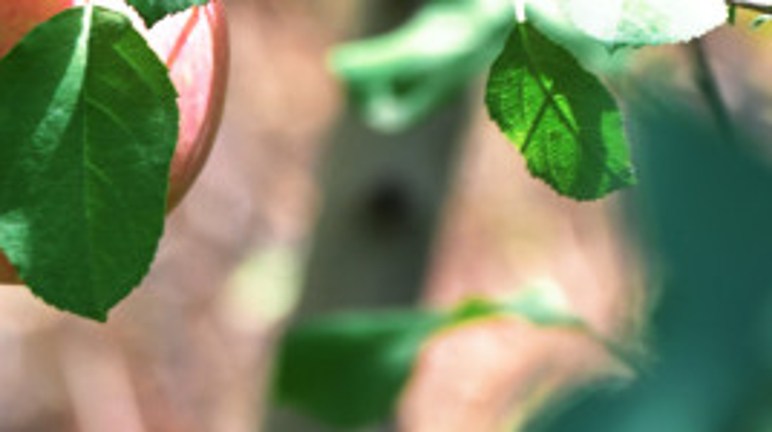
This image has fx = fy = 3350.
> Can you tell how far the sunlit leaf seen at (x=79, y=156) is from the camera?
61.9 centimetres
